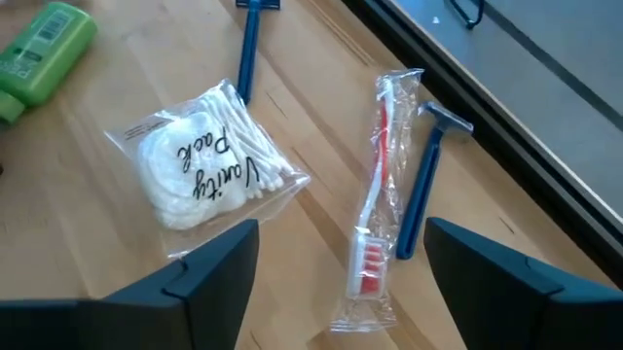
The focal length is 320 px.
- Does reaching the small green bottle mean moving the hand left or right? Answer in a sentence.
- Measured against the claw, the small green bottle lies left.
- Where is the small green bottle vertically relative to where my hand is pointing, in the wrist camera image? In millimeters, please. Answer in a sentence.
- To line the gripper up with the small green bottle in its own frame, it must move 56 mm up.
